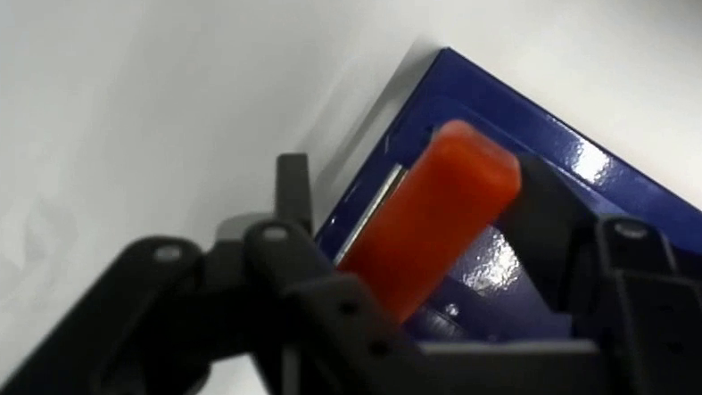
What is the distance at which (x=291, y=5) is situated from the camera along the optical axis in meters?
0.313

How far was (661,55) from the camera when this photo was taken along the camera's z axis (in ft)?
1.048

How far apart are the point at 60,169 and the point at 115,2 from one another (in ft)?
0.291

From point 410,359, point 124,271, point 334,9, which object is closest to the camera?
point 410,359

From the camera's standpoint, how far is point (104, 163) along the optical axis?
323mm

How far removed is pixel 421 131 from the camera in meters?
0.304

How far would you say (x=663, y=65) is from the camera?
1.050 feet

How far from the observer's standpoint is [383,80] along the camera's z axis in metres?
0.319

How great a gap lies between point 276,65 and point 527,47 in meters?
0.121

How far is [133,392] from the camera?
0.095m

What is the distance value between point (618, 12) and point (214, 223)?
219 millimetres

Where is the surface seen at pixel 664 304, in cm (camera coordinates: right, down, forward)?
(4.5, 1.5, 9.8)

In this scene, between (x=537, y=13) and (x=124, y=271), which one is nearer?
(x=124, y=271)

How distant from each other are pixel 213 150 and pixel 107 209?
0.207 feet

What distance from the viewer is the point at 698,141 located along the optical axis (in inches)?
12.85

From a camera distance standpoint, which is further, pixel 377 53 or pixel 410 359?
pixel 377 53

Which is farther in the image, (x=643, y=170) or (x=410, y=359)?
(x=643, y=170)

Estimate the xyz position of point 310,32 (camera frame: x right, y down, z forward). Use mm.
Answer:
(-20, -80, 315)

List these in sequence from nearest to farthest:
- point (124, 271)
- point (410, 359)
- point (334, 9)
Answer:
point (410, 359) < point (124, 271) < point (334, 9)

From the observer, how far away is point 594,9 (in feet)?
1.031

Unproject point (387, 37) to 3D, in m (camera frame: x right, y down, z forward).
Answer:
(0.017, -0.078, 0.316)

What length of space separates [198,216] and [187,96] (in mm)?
60

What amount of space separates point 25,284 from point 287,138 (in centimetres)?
15.6
